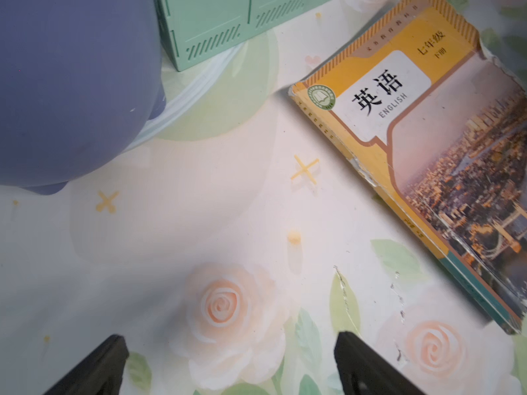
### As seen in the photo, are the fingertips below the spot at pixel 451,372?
No.

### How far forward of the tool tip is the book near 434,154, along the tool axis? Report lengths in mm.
I'd say 139mm.

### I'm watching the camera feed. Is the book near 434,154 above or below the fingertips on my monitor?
In the 2D image, the book near 434,154 is above the fingertips.

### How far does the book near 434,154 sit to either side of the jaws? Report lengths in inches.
Roughly 7.3in right.

